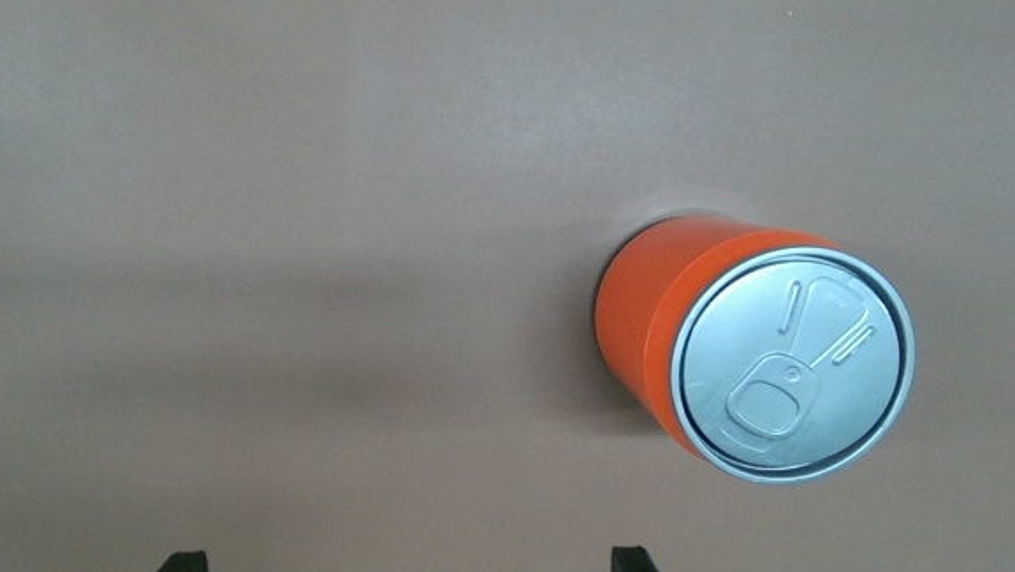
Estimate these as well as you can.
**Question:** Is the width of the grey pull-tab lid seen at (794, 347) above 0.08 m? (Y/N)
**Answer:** Y.

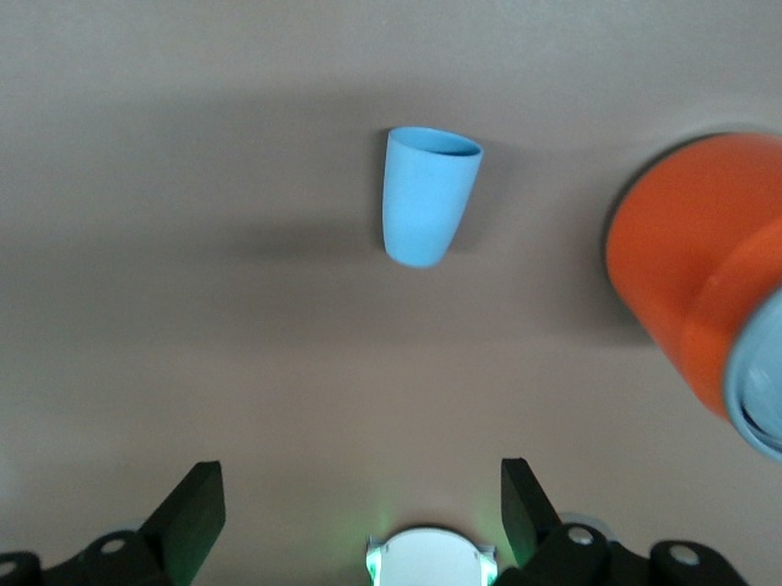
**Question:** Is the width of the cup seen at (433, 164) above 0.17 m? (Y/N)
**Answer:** N.

